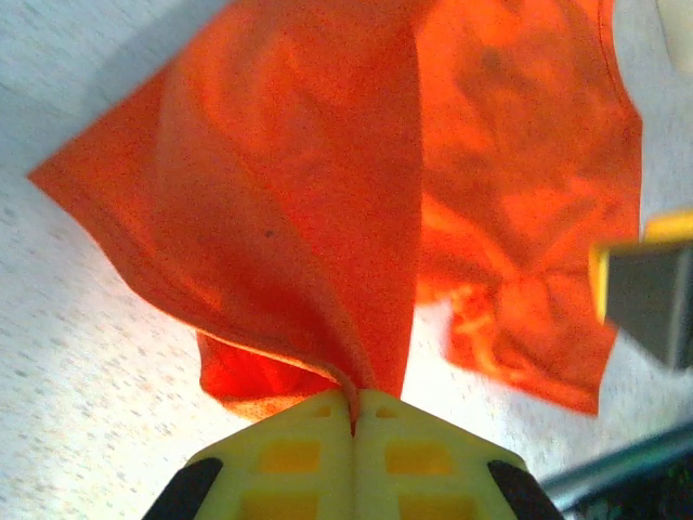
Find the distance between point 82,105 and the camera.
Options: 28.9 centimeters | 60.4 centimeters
28.9 centimeters
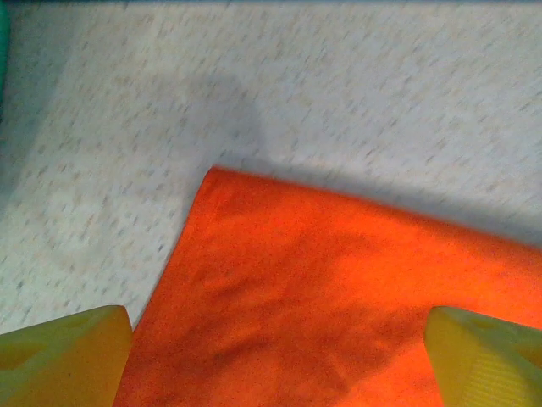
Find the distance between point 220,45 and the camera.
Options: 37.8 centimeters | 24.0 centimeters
24.0 centimeters
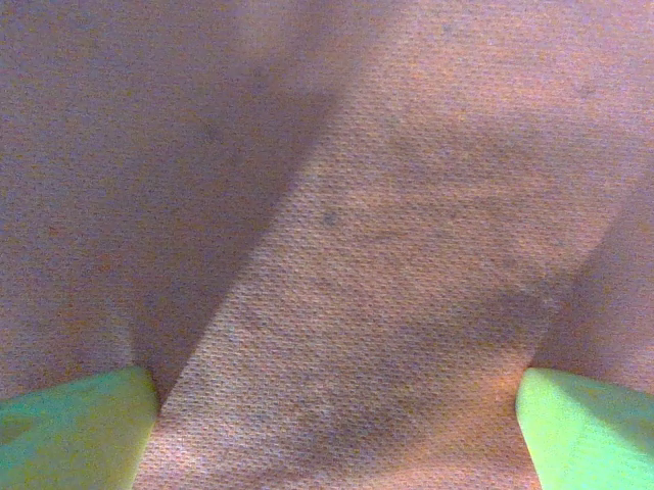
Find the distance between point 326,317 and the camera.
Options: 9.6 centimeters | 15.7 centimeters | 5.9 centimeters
9.6 centimeters
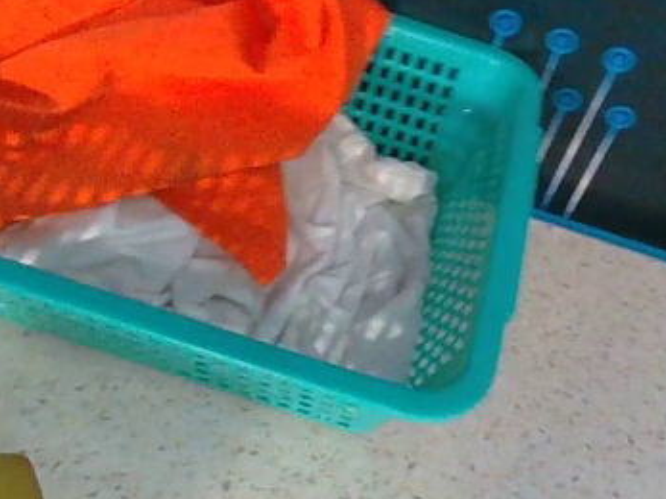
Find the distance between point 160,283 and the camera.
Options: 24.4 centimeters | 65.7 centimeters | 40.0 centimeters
40.0 centimeters
